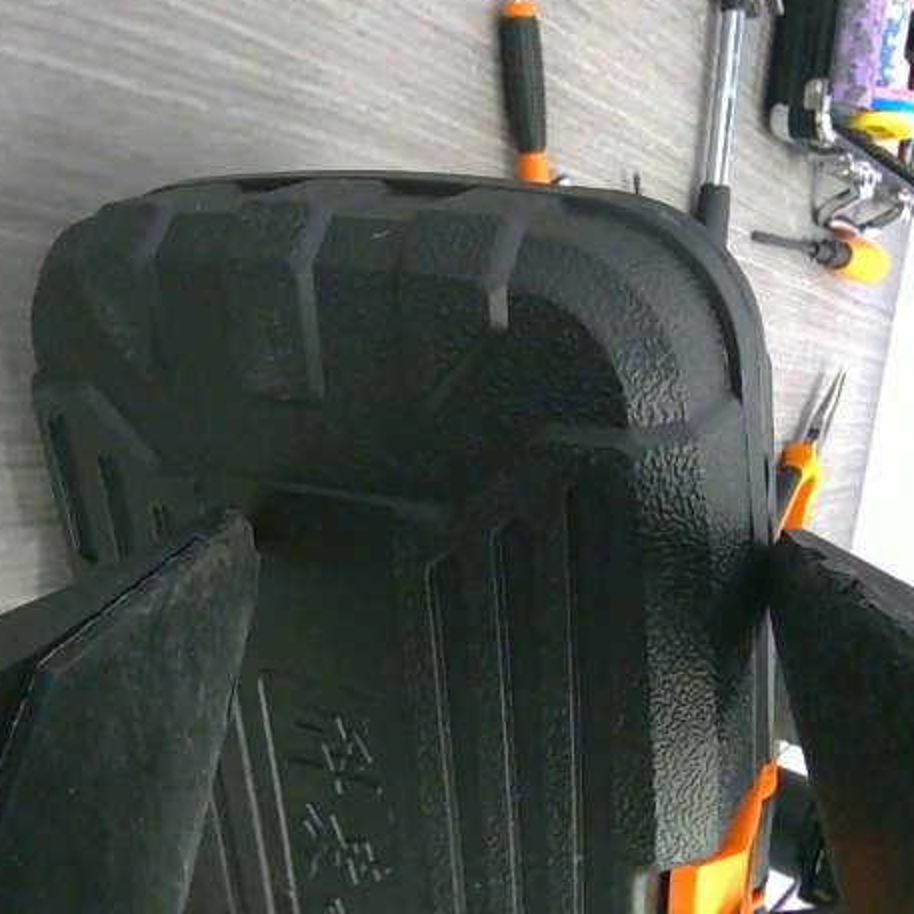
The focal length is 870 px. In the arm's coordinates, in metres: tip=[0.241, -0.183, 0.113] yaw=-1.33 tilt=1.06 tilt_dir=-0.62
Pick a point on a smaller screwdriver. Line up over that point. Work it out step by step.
Smaller screwdriver: at (521, 33)
Going straight down, the gripper lands at: (511, 542)
Gap right in the image ≈ 0.130 m
Gap up in the image ≈ 0.110 m
Image right, in the arm's axes = (cos(yaw), sin(yaw)) = (cos(-1.33), sin(-1.33)) = (0.238, -0.971)
Image up, in the arm's axes = (-sin(yaw), cos(yaw)) = (0.971, 0.238)
Move = gap right × image right + gap up × image up = 0.130 × (0.238, -0.971) + 0.110 × (0.971, 0.238) = (0.138, -0.100) m
New position = tip + move = (0.241, -0.183) + (0.138, -0.100) = (0.379, -0.283) m
Distance to move = √(0.138² + (-0.100)²) = 0.170 m
Lined up before the move (within 0.02 m)? 0.170 ≥ 0.02, so no
